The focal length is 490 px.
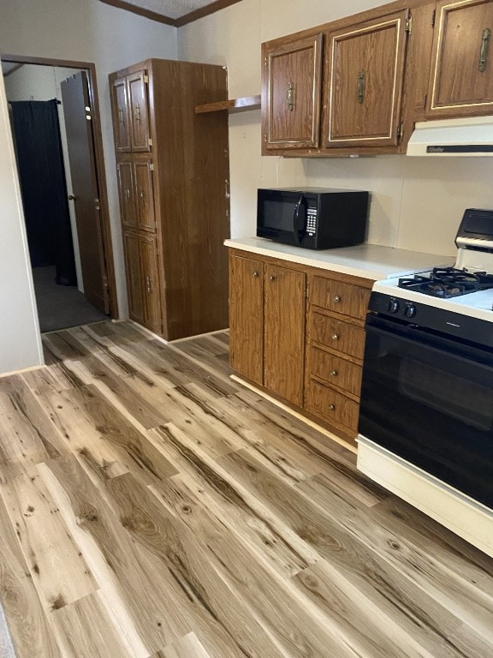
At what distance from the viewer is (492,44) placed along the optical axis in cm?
184

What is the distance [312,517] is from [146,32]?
4037mm

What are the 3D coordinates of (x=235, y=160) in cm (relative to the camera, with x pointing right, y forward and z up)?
(-8, 388, 133)

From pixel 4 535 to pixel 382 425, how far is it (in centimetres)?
164

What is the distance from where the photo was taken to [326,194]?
2623 mm

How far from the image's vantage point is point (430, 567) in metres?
1.84

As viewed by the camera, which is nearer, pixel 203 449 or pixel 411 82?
pixel 411 82

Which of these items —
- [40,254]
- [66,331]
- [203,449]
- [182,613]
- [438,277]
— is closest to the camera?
[182,613]

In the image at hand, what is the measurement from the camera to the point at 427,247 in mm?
2578

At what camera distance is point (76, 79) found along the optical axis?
4184 mm

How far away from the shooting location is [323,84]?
99.7 inches

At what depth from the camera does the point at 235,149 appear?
12.6ft

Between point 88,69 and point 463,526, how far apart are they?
4138 mm

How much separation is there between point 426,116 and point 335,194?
25.8 inches

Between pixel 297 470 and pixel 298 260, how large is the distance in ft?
3.50

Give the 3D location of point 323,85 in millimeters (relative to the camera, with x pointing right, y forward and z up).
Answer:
(400, 2527, 1258)

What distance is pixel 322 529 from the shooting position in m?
2.03

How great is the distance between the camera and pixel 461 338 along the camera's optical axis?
1.75 metres

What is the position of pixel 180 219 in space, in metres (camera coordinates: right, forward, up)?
(-0.52, 3.80, 0.85)

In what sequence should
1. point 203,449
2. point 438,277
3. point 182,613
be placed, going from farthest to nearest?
point 203,449
point 438,277
point 182,613

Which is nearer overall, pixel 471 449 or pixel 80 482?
pixel 471 449

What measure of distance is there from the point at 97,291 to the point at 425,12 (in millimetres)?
3706

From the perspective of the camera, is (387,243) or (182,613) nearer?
(182,613)
